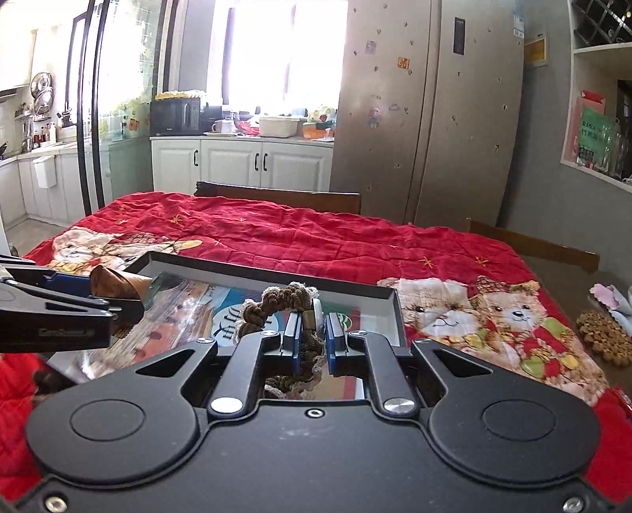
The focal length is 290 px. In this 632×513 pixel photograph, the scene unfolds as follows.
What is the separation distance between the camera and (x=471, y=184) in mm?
1273

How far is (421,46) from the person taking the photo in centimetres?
104.3

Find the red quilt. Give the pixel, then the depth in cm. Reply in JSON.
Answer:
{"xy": [316, 236], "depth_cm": 50.0}

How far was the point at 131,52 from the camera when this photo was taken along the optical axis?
1468 millimetres

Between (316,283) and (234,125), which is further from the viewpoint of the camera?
(234,125)

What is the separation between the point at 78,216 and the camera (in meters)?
1.955

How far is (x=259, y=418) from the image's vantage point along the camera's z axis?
0.053 metres

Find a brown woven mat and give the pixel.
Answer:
(604, 336)

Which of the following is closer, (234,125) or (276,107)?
(234,125)

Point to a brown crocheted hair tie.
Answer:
(284, 299)

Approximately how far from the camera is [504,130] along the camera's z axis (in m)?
1.132

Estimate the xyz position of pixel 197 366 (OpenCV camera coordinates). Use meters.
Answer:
(-0.031, 0.032, 0.070)

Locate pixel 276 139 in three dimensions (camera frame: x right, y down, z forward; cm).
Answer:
(-23.1, -66.6, 170.8)

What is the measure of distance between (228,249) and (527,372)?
44.8cm

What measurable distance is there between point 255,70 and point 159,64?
0.803m

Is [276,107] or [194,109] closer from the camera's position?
[194,109]

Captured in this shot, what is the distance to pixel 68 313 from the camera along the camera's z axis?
0.099 m

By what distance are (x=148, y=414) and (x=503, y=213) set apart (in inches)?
66.29

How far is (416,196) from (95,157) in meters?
1.912

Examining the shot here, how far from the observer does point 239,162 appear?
5.860ft
